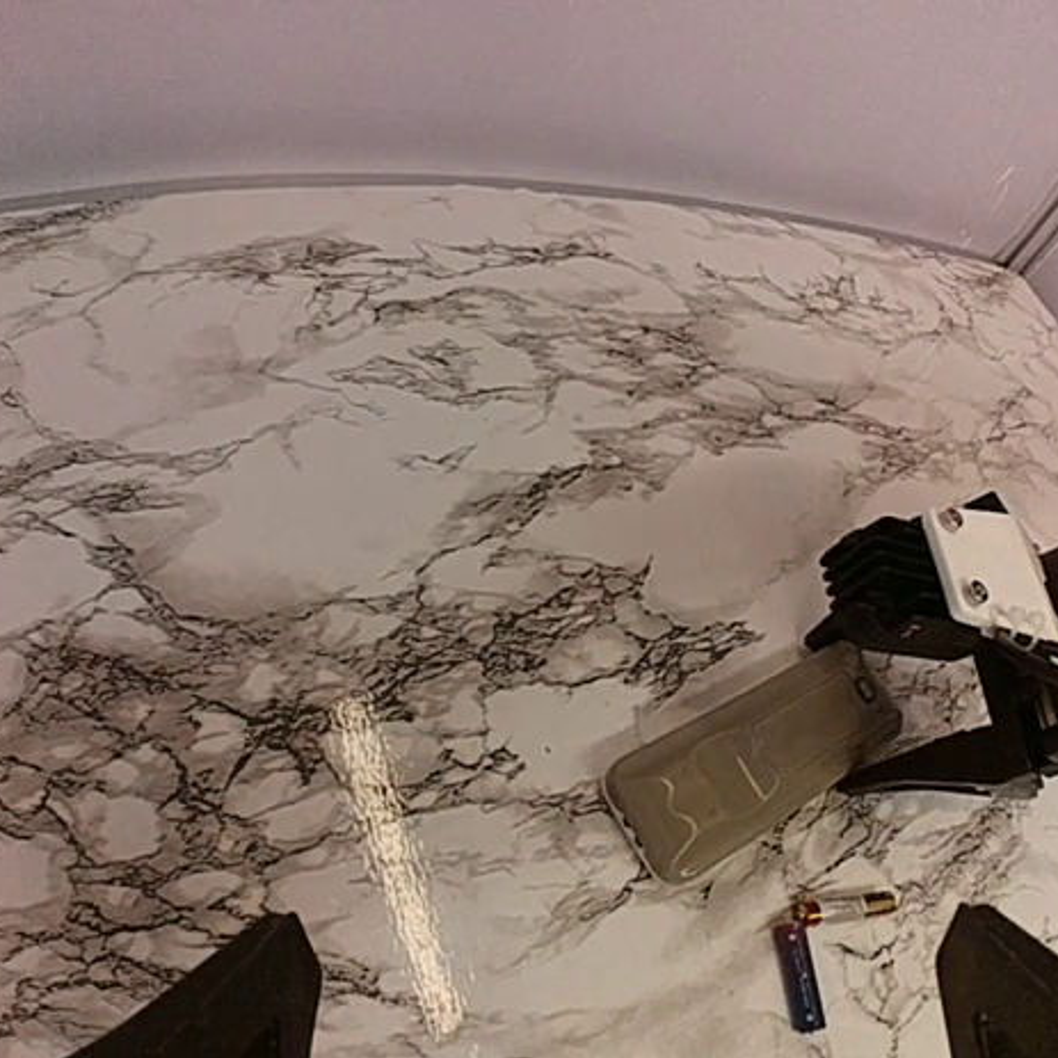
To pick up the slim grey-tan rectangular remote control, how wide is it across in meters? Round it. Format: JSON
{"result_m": 0.05}
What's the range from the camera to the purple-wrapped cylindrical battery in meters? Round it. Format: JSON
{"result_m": 0.25}
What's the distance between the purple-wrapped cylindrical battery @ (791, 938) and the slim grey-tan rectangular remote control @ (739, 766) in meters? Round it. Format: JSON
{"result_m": 0.07}
